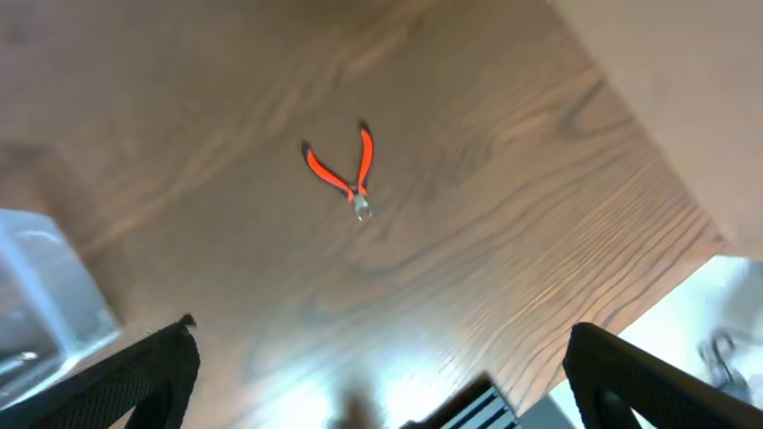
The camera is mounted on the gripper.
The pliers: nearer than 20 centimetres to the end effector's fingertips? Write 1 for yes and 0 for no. 0
